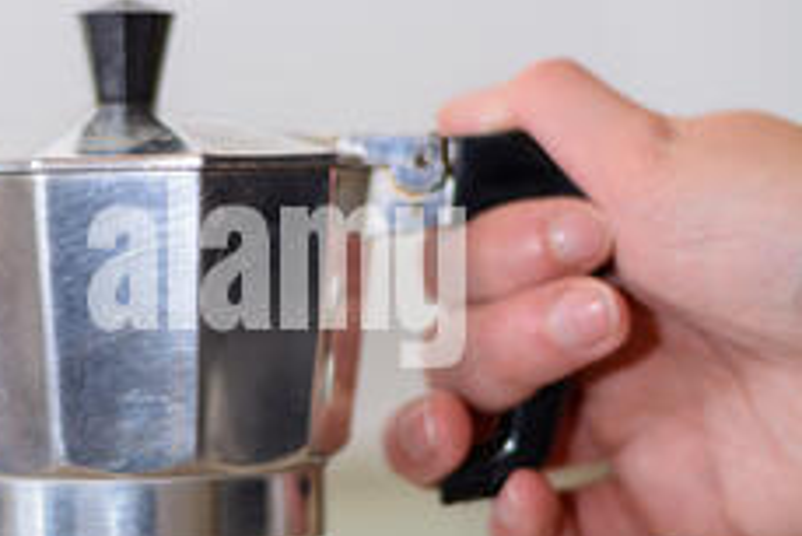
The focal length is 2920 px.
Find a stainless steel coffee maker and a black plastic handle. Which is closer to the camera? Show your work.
Stainless steel coffee maker: at (138, 481), depth: about 52.3 cm
Black plastic handle: at (541, 411), depth: about 61.5 cm
Depths: 52.3 < 61.5
Closer: stainless steel coffee maker
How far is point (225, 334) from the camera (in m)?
0.524
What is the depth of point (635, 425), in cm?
73.2
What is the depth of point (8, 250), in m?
0.523
